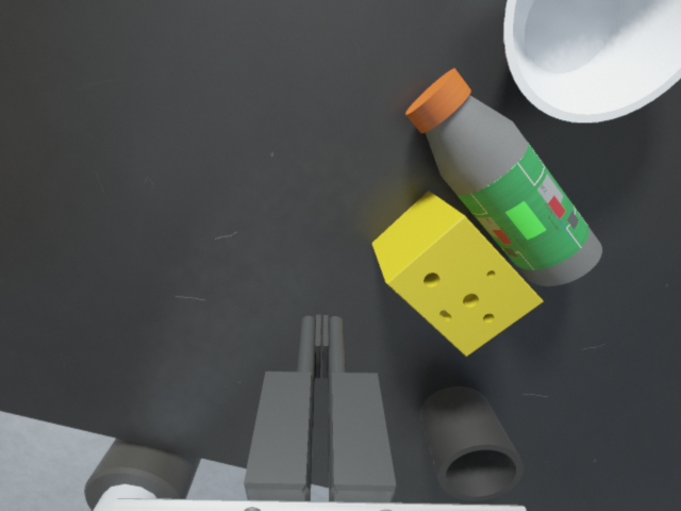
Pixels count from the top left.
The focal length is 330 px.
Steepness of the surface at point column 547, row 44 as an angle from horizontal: 0°
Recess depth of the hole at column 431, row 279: 1 cm
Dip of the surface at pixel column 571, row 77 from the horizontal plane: 48°
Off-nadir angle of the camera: 22°
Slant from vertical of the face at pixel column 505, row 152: 76°
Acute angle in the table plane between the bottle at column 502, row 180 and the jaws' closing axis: 45°
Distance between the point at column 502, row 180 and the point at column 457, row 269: 5 cm
